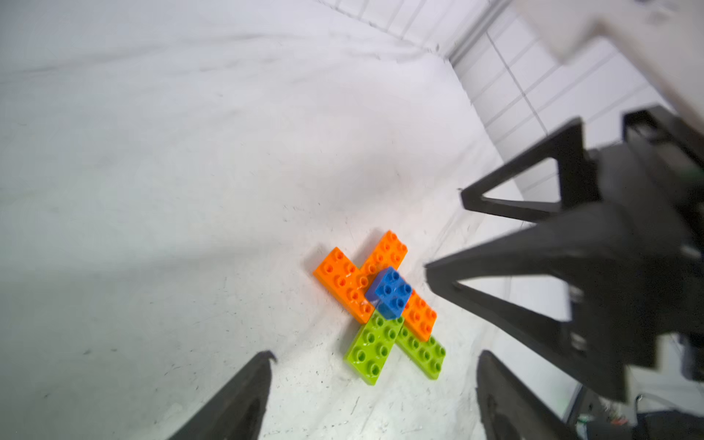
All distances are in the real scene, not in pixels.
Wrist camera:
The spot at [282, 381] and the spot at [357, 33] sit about 499 mm from each other.
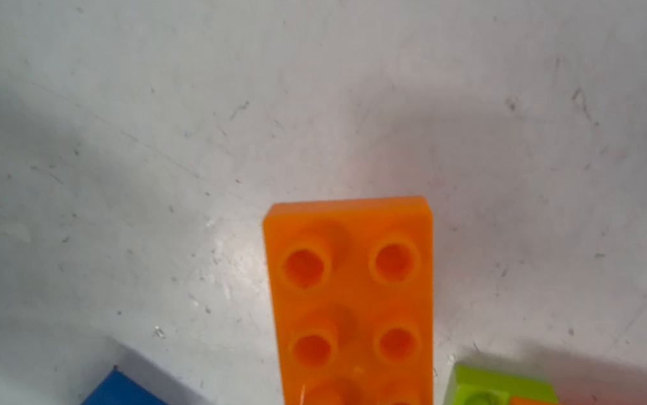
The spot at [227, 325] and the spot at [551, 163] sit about 105 mm from each other.
